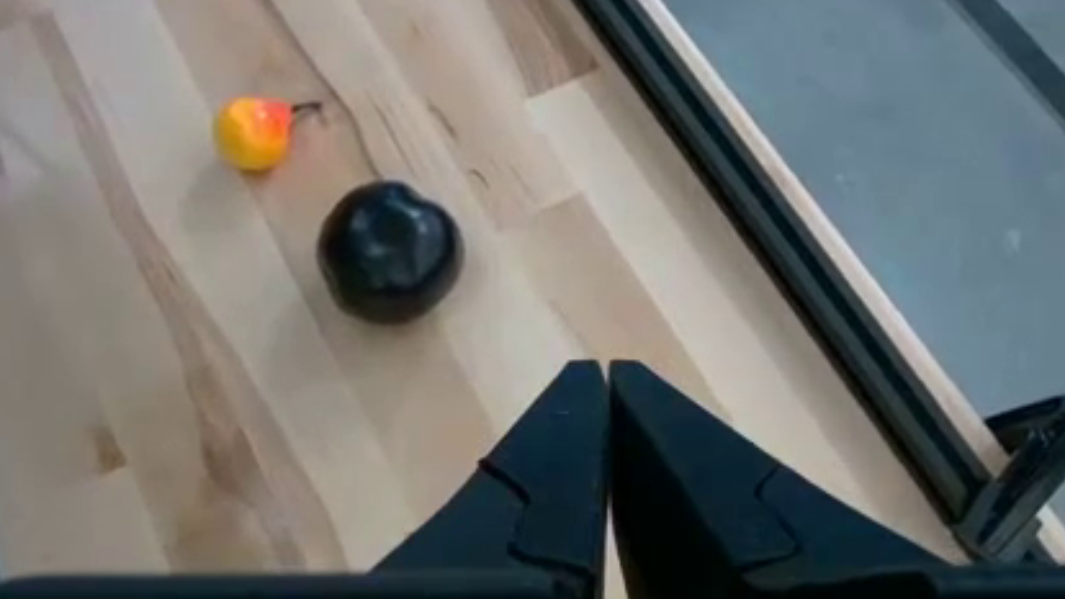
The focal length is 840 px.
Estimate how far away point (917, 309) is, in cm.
133.0
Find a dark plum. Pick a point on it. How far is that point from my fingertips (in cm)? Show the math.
Where the fingertips would meet: pixel (625, 404), depth ~ 10.9 cm
Dark plum: pixel (392, 248), depth ~ 32.4 cm
Ahead = object depth - fingertip depth = 32.4 - 10.9 = 21.5 cm
Right of the fingertips ~ -6.9 cm
Down from the fingertips ~ -2.4 cm
Distance = sqrt(ahead**2 + right**2 + down**2) = sqrt(21.5**2 + (-6.9)**2 + (-2.4)**2) = 22.7 cm
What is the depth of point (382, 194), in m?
0.330
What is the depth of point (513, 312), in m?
0.362
